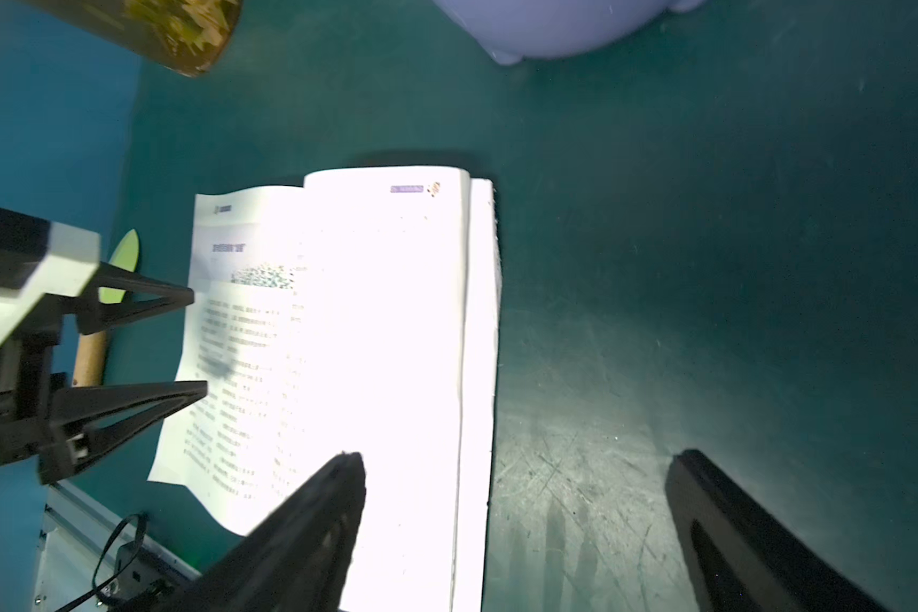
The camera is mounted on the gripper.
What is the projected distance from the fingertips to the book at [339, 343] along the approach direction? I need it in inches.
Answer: 6.3 in
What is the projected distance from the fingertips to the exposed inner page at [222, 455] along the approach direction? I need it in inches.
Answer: 5.9 in
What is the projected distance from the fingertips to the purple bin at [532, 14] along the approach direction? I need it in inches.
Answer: 5.9 in
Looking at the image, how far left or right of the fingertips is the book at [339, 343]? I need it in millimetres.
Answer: Left by 131 mm
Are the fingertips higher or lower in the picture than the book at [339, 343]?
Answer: Lower
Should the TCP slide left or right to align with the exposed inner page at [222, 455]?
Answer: Left
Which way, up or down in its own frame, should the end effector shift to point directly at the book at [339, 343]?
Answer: Down
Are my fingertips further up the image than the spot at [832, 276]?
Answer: No
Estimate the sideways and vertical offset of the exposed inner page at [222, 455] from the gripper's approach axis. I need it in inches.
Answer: Left by 9.9 in and down by 7.1 in
